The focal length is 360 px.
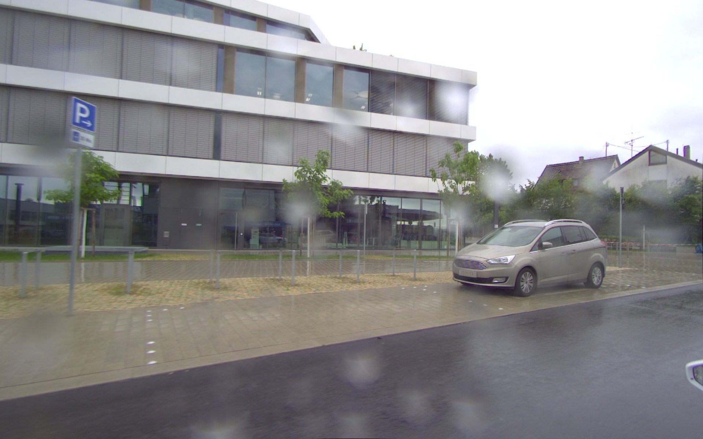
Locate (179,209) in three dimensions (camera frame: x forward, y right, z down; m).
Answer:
(23.35, -11.33, -0.79)

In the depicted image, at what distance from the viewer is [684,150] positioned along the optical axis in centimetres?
3814

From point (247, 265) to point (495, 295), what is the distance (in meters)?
19.6

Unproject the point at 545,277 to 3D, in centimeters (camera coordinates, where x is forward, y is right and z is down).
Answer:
(827, 439, 123)

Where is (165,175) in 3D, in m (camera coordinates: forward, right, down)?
(23.16, -12.11, -2.91)

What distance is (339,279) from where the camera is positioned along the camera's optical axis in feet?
30.1

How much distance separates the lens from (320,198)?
1618cm

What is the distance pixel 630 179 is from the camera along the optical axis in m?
37.6

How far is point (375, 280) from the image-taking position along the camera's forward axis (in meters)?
9.21

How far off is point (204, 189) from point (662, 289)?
916 inches

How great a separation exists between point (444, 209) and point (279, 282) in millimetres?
13528

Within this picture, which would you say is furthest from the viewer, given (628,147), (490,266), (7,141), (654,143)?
(628,147)

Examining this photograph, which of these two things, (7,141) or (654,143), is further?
(654,143)

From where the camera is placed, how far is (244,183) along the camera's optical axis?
79.6ft

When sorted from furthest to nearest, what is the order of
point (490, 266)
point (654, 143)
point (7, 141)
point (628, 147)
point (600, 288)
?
1. point (628, 147)
2. point (654, 143)
3. point (7, 141)
4. point (600, 288)
5. point (490, 266)

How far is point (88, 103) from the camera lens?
18.7 feet

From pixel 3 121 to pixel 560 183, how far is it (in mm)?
46398

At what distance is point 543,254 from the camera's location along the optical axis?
815 cm

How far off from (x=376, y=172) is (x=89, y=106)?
69.4 feet

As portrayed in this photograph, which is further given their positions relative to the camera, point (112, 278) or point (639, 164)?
point (639, 164)

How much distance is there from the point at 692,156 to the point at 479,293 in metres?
45.3

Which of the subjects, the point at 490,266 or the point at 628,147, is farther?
the point at 628,147

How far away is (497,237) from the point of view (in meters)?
7.80
